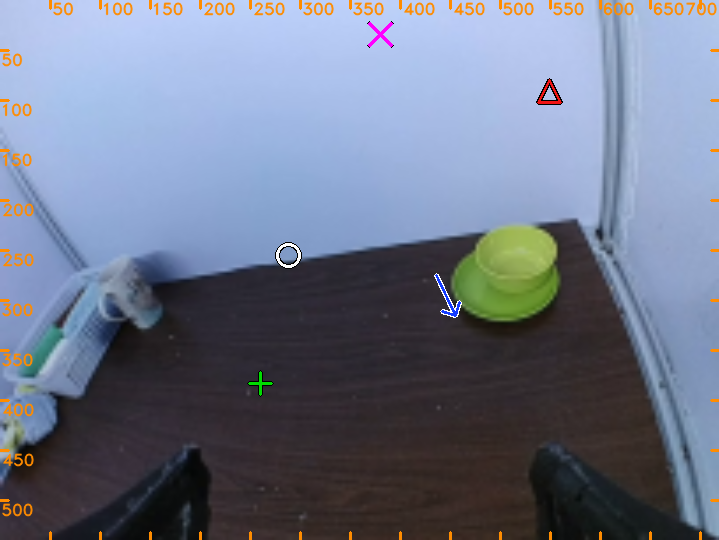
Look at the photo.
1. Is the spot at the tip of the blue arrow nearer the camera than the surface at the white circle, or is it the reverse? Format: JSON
{"estimate": "spot at the tip of the blue arrow"}
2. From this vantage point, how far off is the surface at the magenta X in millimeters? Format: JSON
{"estimate_mm": 443}
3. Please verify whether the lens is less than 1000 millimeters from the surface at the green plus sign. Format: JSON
{"estimate": true}
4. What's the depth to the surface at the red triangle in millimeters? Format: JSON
{"estimate_mm": 453}
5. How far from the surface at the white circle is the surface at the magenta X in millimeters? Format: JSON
{"estimate_mm": 433}
